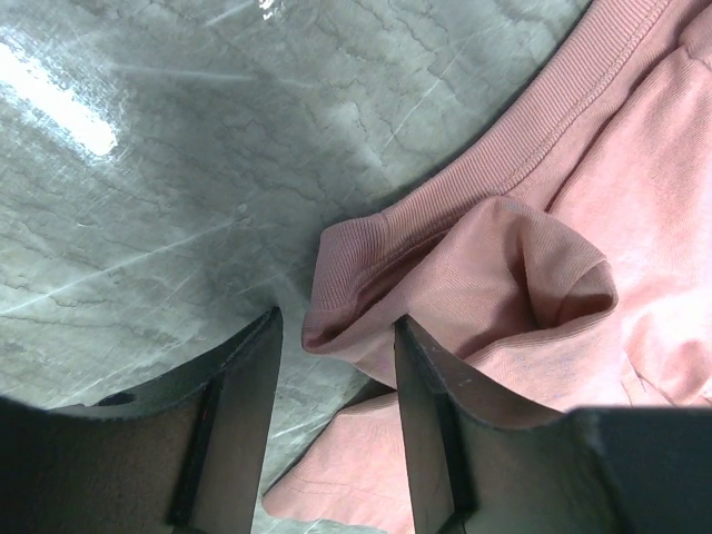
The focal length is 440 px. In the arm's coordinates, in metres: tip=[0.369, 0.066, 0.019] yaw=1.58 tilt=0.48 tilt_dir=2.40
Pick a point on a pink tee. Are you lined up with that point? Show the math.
Pink tee: at (523, 268)
Going straight down, the gripper lands at: (337, 321)
Gap right in the picture ≈ 0.064 m
Gap up in the picture ≈ 0.015 m
Picture right, in the arm's axes = (cos(yaw), sin(yaw)) = (cos(1.58), sin(1.58)) = (-0.009, 1.000)
Picture up, in the arm's axes = (-sin(yaw), cos(yaw)) = (-1.000, -0.009)
Move = gap right · picture right + gap up · picture up = 0.064 · (-0.009, 1.000) + 0.015 · (-1.000, -0.009) = (-0.016, 0.064) m
New position = tip + move = (0.369, 0.066) + (-0.016, 0.064) = (0.353, 0.130) m
Distance to move = √((-0.016)² + 0.064²) = 0.066 m
Lined up (within 0.02 m)? 0.066 ≥ 0.02, so no
